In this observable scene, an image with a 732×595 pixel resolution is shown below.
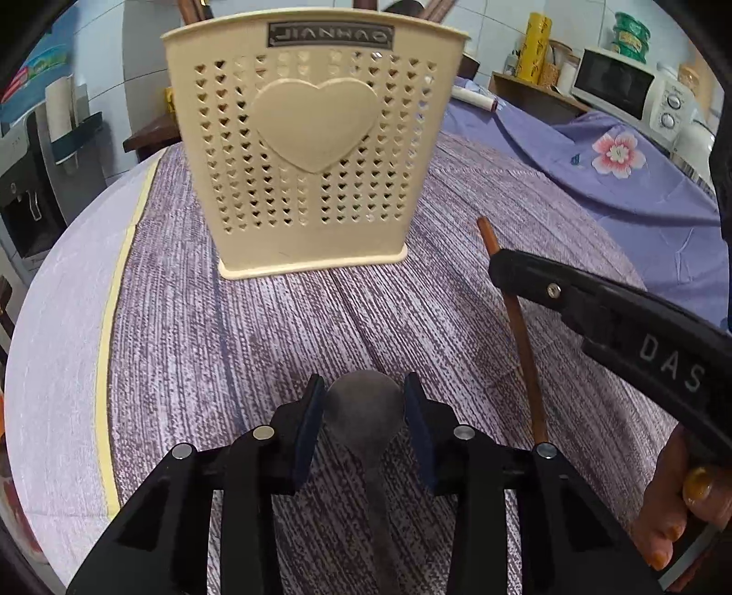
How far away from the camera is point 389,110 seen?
108mm

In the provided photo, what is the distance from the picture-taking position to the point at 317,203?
14.5 centimetres

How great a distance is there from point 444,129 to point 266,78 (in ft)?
2.23

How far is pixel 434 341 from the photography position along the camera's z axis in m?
0.16

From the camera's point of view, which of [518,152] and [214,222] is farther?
[518,152]

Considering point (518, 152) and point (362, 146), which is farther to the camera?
point (518, 152)

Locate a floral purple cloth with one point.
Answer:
(616, 151)

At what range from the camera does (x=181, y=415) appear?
0.11 metres

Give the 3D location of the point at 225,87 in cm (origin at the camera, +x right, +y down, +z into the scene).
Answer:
(-5.9, -9.3, 8.0)

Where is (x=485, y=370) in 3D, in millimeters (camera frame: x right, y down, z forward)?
(69, 36, 148)

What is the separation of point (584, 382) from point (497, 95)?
1.30 meters

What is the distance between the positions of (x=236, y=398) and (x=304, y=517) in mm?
66

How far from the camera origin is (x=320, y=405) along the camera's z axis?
0.11 m

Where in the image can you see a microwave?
(627,87)

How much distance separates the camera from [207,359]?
0.13 m

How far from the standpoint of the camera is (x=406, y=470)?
0.11m

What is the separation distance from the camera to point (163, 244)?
0.19 m

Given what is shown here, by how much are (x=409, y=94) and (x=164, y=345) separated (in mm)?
188

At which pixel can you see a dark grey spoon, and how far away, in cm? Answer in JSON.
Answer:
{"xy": [366, 411], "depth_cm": 12.0}

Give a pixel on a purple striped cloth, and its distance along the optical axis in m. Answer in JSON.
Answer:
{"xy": [229, 343], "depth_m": 0.142}

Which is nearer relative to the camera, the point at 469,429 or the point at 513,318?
the point at 469,429

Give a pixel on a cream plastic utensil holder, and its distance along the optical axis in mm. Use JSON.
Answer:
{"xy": [311, 155], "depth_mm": 120}
